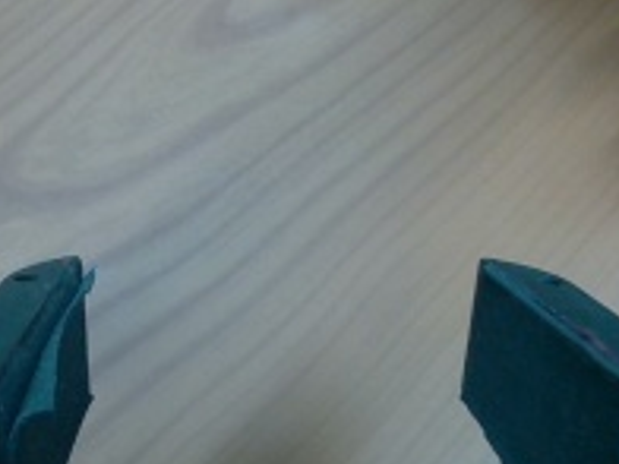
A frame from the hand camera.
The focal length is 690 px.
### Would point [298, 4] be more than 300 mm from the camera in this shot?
No

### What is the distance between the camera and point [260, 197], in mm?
165 mm

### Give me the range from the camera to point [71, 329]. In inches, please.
3.4 in

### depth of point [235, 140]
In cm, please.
17.1 cm

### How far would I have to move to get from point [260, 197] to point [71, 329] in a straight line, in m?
0.082 m

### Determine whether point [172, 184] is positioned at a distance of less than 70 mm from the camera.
No

